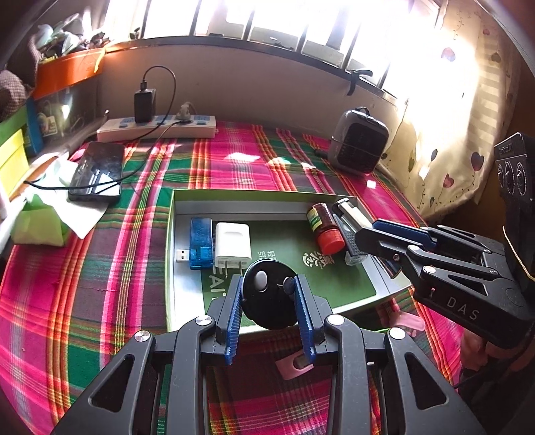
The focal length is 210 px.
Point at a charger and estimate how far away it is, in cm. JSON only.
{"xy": [233, 240], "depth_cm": 18.6}
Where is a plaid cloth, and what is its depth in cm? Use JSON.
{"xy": [117, 293], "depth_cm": 13.9}
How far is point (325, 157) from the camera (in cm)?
43.4
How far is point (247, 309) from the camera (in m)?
0.10
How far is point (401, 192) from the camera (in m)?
0.45
